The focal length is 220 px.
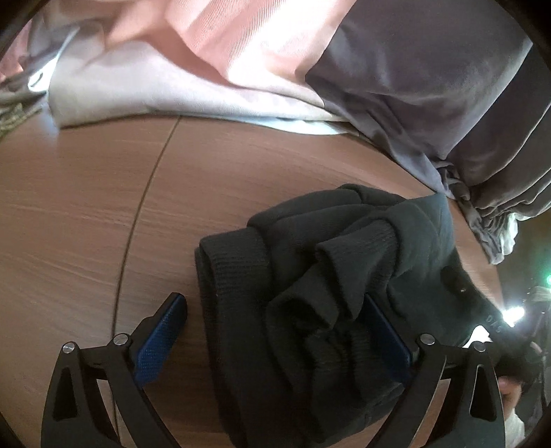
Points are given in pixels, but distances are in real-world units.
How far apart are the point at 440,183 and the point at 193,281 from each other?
1.589 ft

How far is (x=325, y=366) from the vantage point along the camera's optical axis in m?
0.086

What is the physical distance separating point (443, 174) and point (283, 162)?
16.60 inches

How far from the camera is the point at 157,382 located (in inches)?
3.20

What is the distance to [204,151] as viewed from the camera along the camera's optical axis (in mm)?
177

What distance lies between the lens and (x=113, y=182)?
129 millimetres

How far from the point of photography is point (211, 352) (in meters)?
0.101

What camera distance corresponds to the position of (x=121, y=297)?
0.319 ft

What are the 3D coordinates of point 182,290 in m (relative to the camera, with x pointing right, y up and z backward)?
(-0.055, -0.039, -0.115)

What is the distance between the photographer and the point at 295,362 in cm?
8.9

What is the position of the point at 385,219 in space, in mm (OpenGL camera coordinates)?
(62, 3, -110)

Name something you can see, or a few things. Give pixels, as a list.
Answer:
- wooden table (82, 214)

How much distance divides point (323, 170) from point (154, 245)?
0.180 metres

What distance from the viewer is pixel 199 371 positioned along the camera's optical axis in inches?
3.72

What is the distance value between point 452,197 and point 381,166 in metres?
0.311

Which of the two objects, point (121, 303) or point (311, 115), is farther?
point (311, 115)

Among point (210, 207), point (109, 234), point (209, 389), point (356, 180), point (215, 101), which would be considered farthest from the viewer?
point (356, 180)

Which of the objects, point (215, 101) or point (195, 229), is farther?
point (215, 101)
